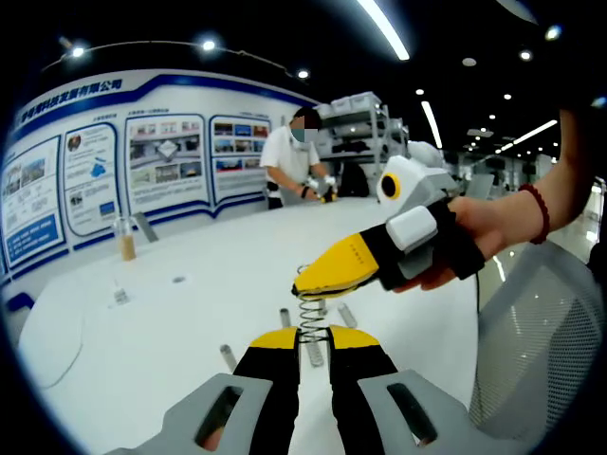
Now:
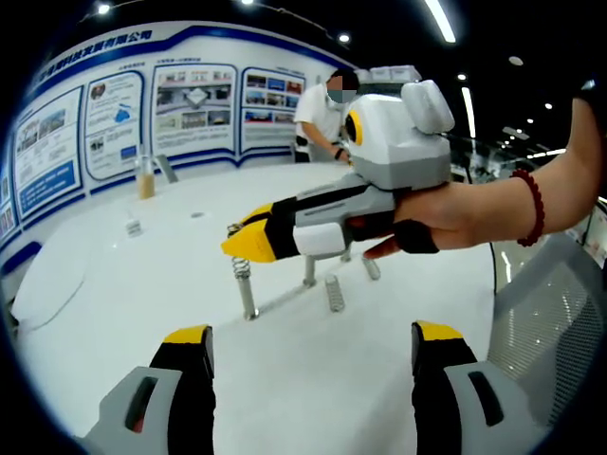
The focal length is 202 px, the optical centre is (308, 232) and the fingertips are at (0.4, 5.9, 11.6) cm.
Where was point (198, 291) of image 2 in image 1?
[191, 359]
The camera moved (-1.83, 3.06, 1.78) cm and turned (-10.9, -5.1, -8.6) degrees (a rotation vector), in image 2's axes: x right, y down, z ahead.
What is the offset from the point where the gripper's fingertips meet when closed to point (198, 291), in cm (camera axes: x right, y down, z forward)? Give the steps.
Match in image 1: (191, 359)
Lens distortion: too large to triangulate
Depth by eye: about 22.4 cm
Right of the camera: about -14.2 cm
Down from the camera: about 7.6 cm
Offset = (right, down, depth) - fingertips = (-14.2, 7.6, 22.4) - (0.4, 5.9, 11.6) = (-14.6, 1.7, 10.8) cm
Between the fingers? no
